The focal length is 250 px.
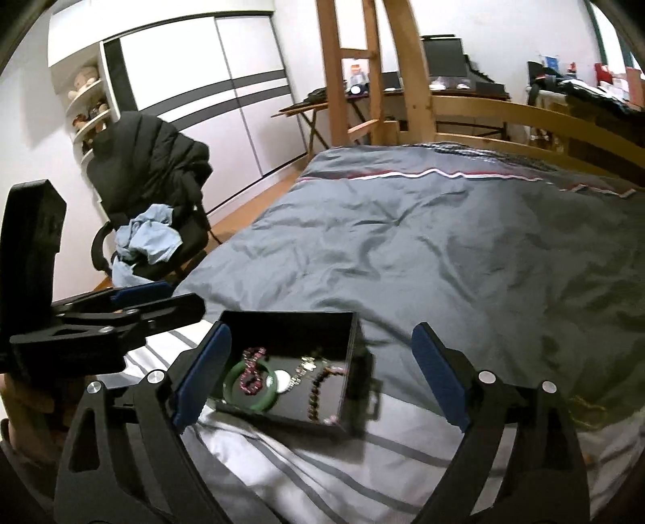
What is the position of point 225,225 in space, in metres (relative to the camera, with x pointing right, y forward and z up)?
(-0.805, 1.956, 0.296)

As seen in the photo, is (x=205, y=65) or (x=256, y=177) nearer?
(x=205, y=65)

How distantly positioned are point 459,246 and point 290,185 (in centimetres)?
215.0

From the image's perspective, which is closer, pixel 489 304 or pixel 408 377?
pixel 408 377

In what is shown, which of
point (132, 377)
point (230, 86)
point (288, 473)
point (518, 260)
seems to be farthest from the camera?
point (230, 86)

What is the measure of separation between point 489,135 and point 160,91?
253.2 centimetres

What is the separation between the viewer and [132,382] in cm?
24.6

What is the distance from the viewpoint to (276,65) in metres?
2.006

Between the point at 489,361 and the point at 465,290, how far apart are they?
98 mm

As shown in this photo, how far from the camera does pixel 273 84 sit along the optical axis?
2073mm

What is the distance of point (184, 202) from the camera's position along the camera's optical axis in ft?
3.492

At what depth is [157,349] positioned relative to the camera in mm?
324

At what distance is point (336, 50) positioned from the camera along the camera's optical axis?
0.484 meters

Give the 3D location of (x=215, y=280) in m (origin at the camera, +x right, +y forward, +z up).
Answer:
(-0.191, 0.413, -0.036)

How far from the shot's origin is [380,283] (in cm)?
34.0

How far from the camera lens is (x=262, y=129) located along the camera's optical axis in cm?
215.5

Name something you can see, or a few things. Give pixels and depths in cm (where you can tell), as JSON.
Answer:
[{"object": "white round pendant", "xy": [284, 381], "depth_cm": 26.4}, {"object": "dark pink bead bracelet", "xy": [252, 373]}, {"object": "thin gold chain", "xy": [585, 407]}, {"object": "green bangle", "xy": [232, 389]}, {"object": "office chair", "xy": [153, 181], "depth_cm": 101.1}, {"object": "black open box", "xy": [351, 343], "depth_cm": 21.4}]

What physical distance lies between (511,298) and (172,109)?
7.170 ft
